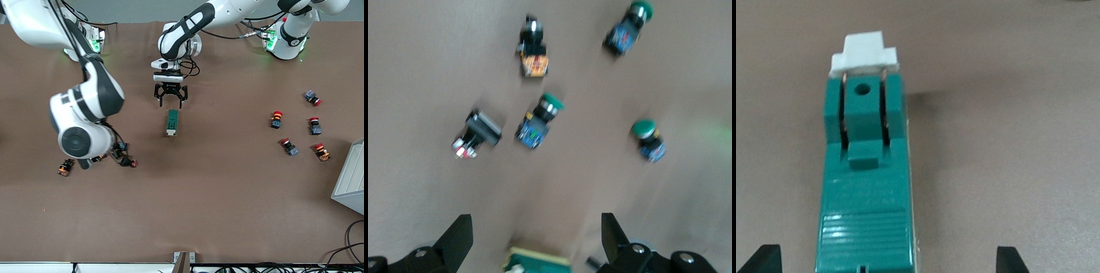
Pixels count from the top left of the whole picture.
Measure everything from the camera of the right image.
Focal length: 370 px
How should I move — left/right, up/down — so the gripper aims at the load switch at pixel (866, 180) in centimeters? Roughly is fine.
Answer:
Left 1 cm / up 3 cm
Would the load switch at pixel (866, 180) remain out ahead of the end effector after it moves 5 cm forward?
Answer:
Nope
